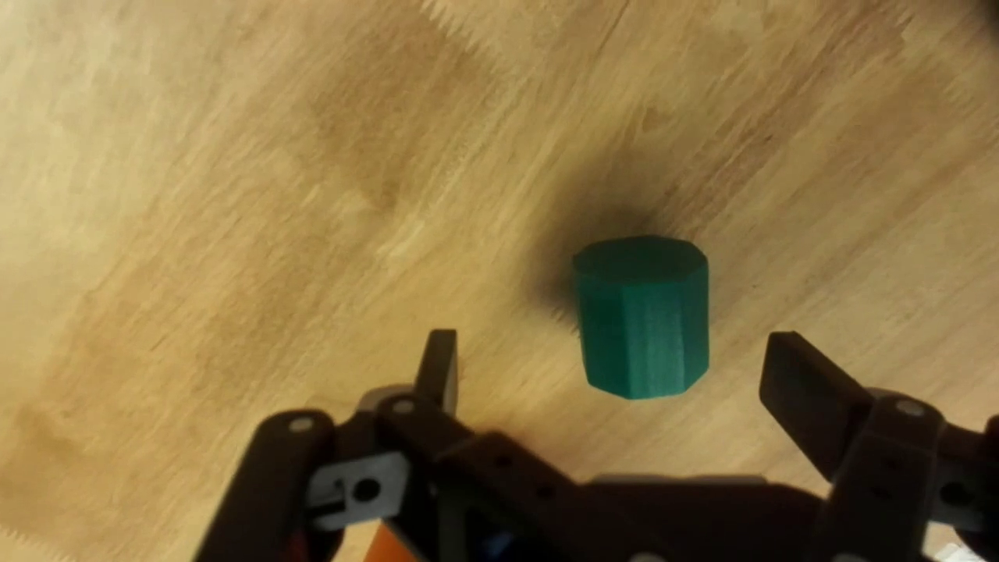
the green block physical width	4 centimetres
lens-to-green block distance	16 centimetres
